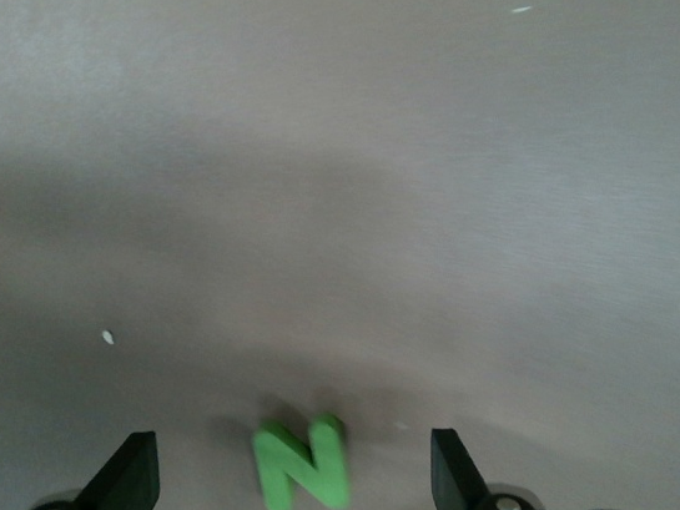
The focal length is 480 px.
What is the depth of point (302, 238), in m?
0.16
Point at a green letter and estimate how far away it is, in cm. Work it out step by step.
Position in the image: (286, 459)
Opposite edges: (259, 470), (344, 460)
Span in pixels = √((344 − 259)² + (470 − 460)²) = 86 px
Real span ≈ 3.1 cm
Distance from the camera = focal length × real span / span in pixels = 480 × 3.1 / 86 = 17.3 cm
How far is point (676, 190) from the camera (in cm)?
15.3
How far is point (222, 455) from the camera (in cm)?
17.8
